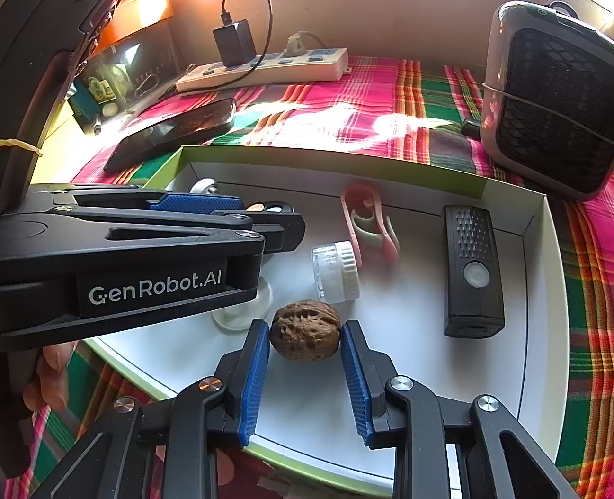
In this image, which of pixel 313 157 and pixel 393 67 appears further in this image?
pixel 393 67

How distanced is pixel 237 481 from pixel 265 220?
0.12 m

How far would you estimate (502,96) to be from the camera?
140 millimetres

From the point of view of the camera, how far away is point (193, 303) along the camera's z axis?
6.4 cm

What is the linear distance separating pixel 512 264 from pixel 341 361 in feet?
0.36

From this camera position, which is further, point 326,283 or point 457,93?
point 457,93

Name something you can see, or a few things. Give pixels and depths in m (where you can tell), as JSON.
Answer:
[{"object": "fob", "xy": [273, 208]}, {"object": "brown walnut", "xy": [304, 340], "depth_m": 0.106}, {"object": "box floor", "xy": [408, 364], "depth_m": 0.116}]

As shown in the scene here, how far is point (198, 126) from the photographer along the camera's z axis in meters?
0.26

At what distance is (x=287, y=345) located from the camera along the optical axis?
4.25 inches

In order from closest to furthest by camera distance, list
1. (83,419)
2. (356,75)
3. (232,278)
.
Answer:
(232,278) → (83,419) → (356,75)

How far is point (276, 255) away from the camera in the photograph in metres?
0.16

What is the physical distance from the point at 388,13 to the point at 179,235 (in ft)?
1.54

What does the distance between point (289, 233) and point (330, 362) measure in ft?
0.20

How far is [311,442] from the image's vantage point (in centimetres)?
10.2

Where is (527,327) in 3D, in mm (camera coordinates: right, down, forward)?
(111, 38, 111)

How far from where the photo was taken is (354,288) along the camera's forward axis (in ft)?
0.39

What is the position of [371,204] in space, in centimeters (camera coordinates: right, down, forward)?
(3.4, -2.4, 15.1)

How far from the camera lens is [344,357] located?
0.345 ft
